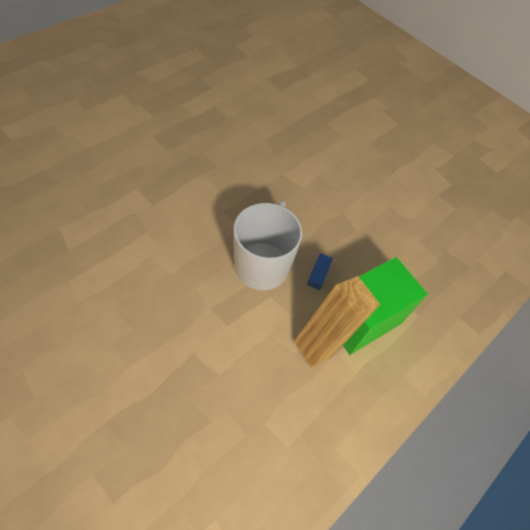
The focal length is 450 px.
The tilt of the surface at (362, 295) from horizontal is 14°.
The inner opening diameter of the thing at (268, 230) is 8.9 centimeters.
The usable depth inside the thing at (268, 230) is 9.3 centimeters.
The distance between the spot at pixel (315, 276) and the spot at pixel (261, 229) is 10.9 centimeters.
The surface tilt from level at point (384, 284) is 0°.
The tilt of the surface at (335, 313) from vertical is 14°.
